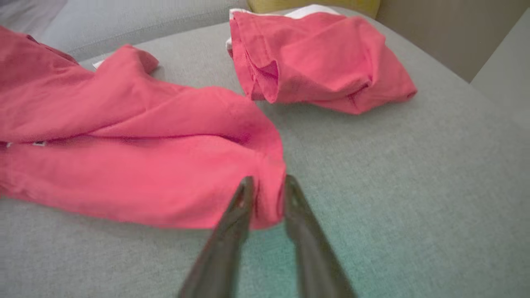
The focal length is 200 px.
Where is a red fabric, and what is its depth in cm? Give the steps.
Position in the image: (317, 59)
Opposite edges: (232, 50), (406, 71)
Span in pixels = √((406 - 232)² + (71 - 50)²) = 175 px
True span ≈ 16.2 cm
Depth = focal length × true span / span in pixels = 200 × 16.2 / 175 = 18.5 cm
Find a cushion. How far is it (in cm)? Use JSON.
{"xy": [411, 170], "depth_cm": 16.0}
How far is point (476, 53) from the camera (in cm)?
50.2
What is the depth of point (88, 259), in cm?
13.6
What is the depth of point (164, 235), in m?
0.142
